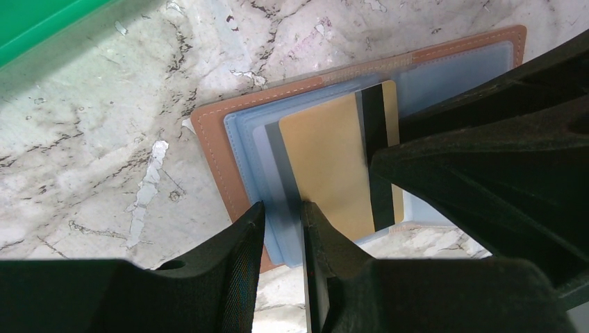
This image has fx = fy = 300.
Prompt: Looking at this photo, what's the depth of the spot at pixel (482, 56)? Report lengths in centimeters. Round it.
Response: 14

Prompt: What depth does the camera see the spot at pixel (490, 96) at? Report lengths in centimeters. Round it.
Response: 11

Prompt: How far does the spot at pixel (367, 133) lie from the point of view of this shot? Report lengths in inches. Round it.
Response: 6

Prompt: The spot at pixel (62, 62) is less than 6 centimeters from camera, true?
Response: No.

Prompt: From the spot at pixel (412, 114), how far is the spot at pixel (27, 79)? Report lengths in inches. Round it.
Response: 6

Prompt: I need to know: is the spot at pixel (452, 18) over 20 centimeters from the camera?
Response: No.

